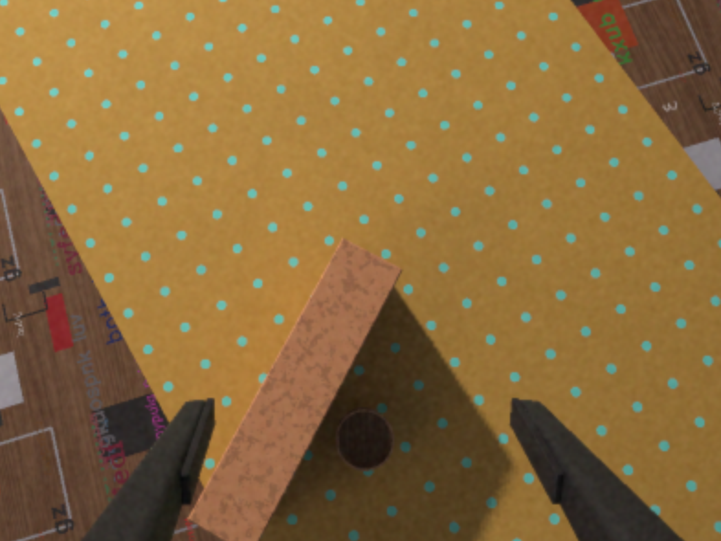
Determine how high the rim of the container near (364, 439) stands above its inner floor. around 23 mm
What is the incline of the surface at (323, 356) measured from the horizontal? around 0°
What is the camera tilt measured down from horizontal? around 82°
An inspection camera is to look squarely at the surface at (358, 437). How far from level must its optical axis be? around 90°
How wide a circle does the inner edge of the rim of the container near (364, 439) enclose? around 30 mm
